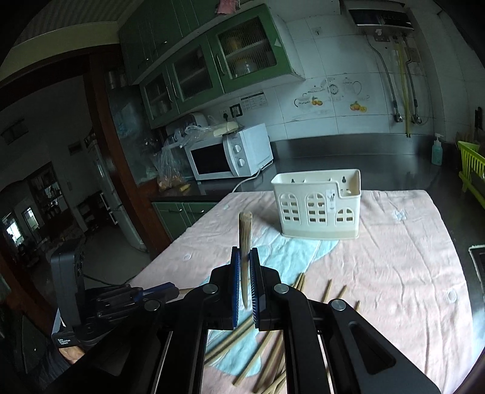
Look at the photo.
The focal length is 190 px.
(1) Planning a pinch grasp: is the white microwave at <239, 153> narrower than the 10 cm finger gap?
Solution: No
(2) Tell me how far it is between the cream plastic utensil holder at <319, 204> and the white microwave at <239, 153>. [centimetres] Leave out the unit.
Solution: 63.5
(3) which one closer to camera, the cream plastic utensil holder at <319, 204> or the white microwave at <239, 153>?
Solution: cream plastic utensil holder
